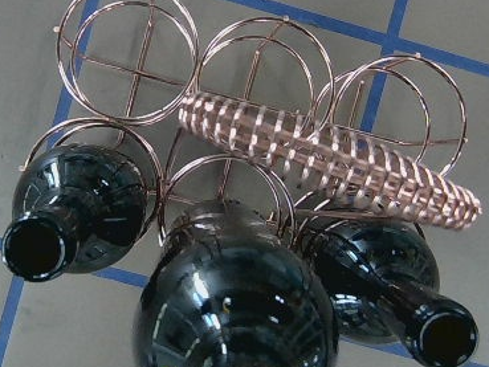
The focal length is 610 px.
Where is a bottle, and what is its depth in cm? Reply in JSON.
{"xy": [80, 195], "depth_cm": 28.7}
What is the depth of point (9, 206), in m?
0.487
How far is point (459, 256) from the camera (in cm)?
50.4
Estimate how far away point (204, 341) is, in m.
0.185
